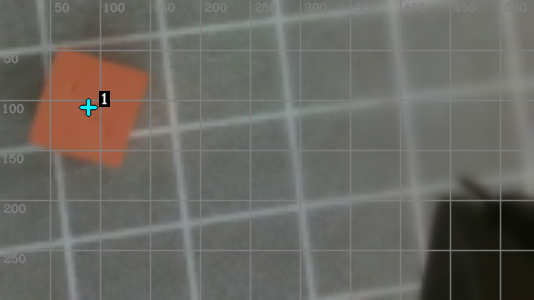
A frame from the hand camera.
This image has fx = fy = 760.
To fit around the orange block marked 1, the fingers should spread four centimetres.
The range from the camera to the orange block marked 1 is twenty-eight centimetres.
